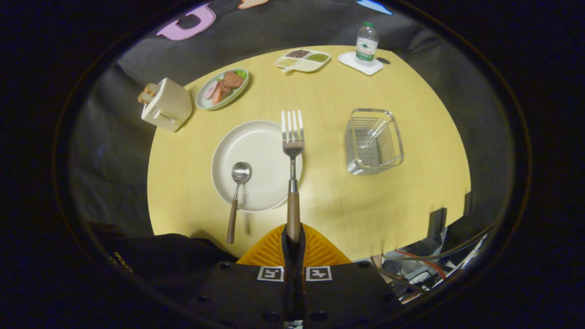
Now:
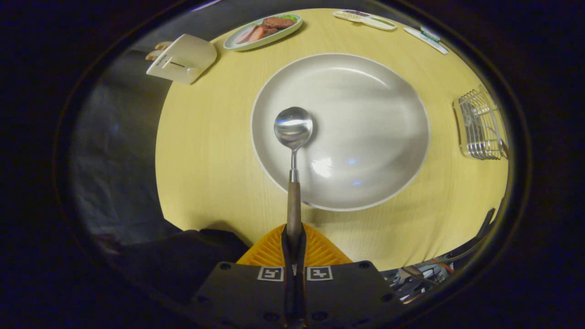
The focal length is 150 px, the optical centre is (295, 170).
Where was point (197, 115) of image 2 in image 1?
[180, 158]
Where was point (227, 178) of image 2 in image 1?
[200, 200]
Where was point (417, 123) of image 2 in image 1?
[300, 159]
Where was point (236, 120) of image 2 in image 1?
[204, 165]
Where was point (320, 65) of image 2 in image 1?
[248, 129]
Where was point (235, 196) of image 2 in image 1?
[205, 211]
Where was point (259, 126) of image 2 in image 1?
[216, 169]
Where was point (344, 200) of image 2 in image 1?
[258, 208]
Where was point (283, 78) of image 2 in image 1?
[228, 140]
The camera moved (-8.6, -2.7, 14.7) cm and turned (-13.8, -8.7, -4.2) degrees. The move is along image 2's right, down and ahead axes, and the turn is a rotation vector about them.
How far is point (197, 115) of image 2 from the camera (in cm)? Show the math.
Same point in image 1: (180, 158)
Lens distortion: too large to triangulate
Depth by eye: about 24.7 cm
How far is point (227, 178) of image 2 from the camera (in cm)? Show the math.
Same point in image 1: (200, 200)
Lens distortion: too large to triangulate
Depth by eye: about 21.9 cm
